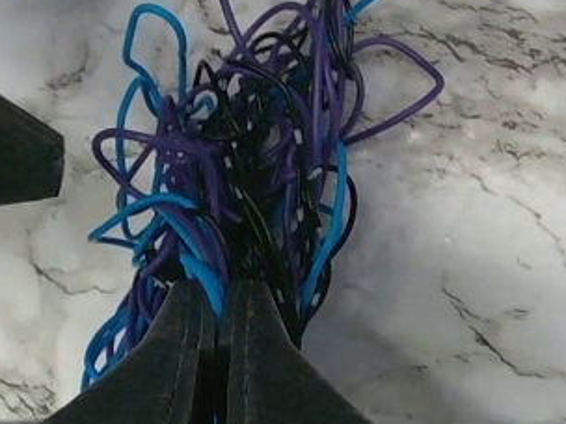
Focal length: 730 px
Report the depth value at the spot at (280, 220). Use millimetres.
156 mm
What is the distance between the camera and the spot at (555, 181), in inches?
6.4 in
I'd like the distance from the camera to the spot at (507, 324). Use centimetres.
16.4 cm
